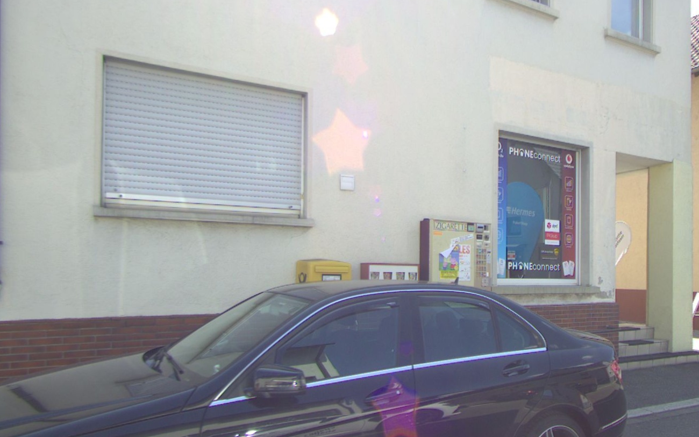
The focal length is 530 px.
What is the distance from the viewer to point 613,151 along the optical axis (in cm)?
840

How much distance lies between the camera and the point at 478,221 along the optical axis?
6598 millimetres

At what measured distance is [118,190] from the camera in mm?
5206

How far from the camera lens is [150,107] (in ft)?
17.8

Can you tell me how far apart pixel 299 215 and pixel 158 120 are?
5.33 feet

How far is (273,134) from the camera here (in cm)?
588

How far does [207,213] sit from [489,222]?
142 inches

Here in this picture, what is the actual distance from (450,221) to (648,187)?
16.0 feet

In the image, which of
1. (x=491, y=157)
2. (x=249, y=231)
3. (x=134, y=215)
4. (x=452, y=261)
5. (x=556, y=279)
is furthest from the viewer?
(x=556, y=279)

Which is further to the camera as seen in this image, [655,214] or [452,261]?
[655,214]

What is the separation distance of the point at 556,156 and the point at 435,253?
3009 mm

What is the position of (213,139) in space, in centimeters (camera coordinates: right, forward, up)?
(-137, 562, 76)

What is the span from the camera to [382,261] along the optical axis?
19.8ft

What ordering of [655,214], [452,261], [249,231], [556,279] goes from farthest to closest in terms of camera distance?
1. [655,214]
2. [556,279]
3. [452,261]
4. [249,231]

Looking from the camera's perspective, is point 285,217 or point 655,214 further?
point 655,214

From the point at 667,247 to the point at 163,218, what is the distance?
7970 millimetres

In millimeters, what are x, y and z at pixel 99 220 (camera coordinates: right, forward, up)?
(-2271, 5029, -28)

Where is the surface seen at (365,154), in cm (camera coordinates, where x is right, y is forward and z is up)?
(20, 621, 70)

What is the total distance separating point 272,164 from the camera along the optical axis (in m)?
5.86

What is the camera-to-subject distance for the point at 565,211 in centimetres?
793

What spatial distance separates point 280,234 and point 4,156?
2472mm

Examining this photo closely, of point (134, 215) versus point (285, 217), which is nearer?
point (134, 215)

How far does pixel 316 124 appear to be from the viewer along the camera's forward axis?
6.00m
